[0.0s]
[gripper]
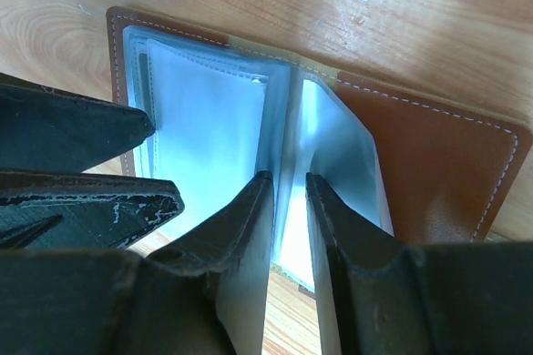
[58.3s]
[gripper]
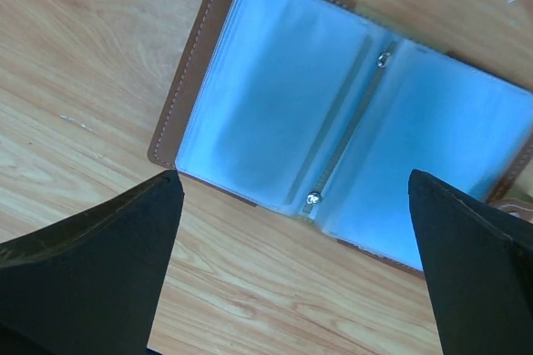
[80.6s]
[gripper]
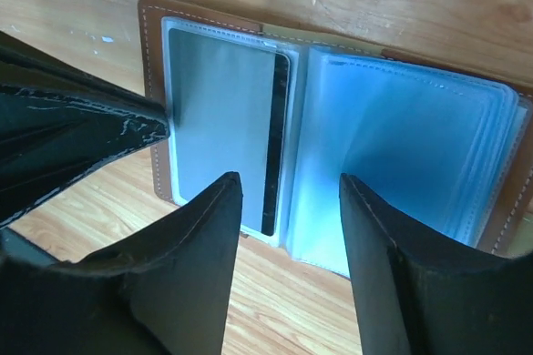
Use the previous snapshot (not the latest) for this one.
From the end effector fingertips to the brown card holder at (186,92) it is 64 millimetres.
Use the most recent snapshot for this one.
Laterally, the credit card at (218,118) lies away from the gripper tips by 26 millimetres to the left.
